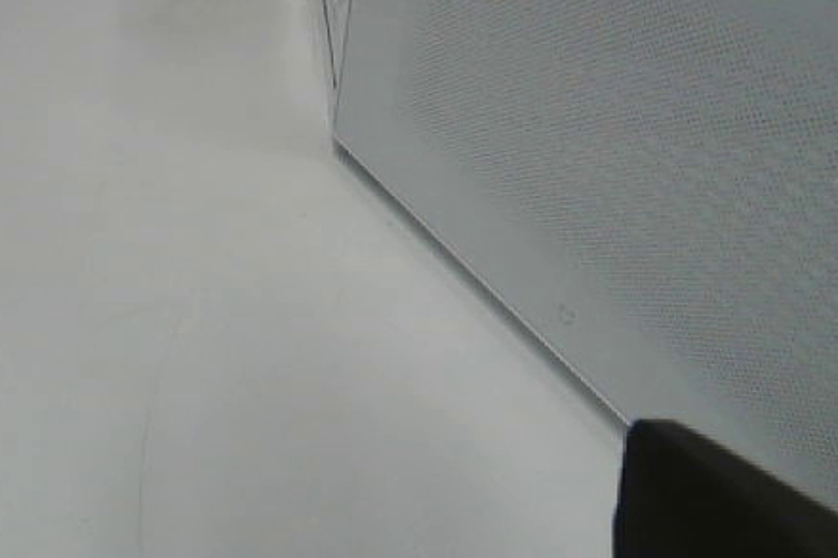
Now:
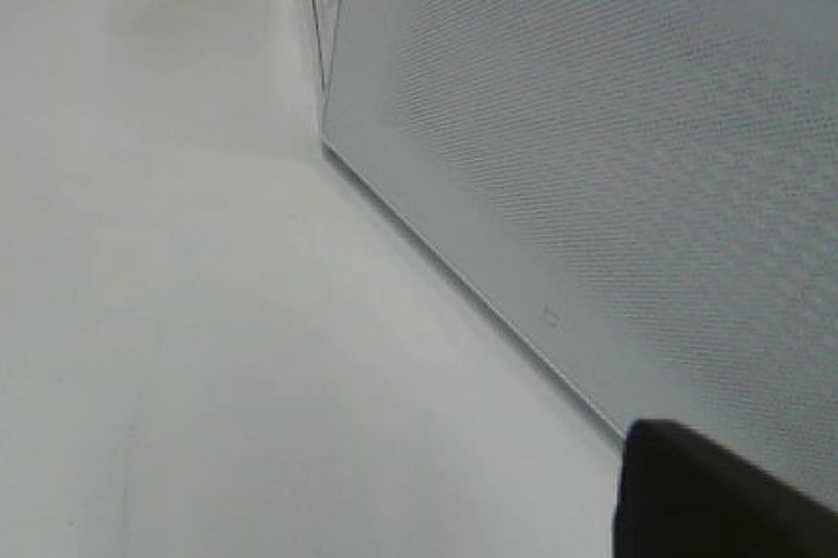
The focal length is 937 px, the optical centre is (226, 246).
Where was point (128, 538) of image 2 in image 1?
[141, 536]
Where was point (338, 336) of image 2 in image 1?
[350, 334]
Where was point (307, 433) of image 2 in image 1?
[320, 431]
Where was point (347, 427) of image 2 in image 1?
[360, 426]
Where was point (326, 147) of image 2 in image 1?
[339, 146]
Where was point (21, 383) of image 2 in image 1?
[34, 382]
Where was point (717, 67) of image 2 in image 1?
[733, 63]
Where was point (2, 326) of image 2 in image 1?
[15, 325]
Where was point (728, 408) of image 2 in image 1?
[744, 406]
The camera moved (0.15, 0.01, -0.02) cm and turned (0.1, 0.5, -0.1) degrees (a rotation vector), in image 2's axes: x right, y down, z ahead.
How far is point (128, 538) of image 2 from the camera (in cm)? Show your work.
Match in image 1: (141, 536)
Lens distortion: small
Corrected for the turn = (141, 536) rotated by (-0.1, -0.5, 0.1) degrees = (132, 538)
Shift in x = 132 - 128 = 4 px, too small to triangulate
Depth by eye ≈ 38.8 cm
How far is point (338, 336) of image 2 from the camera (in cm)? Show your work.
Match in image 1: (350, 334)
Lens distortion: small
Corrected for the turn = (350, 334) rotated by (-0.1, -0.5, 0.1) degrees = (342, 336)
Shift in x = 342 - 338 = 4 px, too small to triangulate
Depth by eye ≈ 46.3 cm
